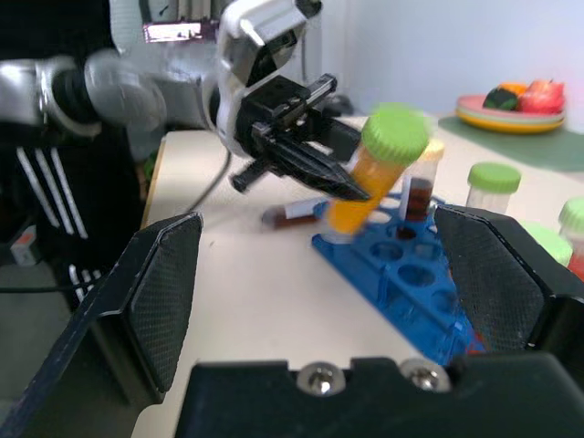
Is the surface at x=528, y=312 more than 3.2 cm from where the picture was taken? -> Yes.
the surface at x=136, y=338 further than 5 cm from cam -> Yes.
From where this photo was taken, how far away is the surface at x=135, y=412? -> 6.9 cm.
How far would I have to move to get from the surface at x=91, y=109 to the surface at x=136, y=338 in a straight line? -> 30.1 cm.
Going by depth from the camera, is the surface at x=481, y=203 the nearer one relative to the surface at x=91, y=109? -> Yes.
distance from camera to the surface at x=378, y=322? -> 28.8 cm.
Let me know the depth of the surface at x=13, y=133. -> 31.3 cm.
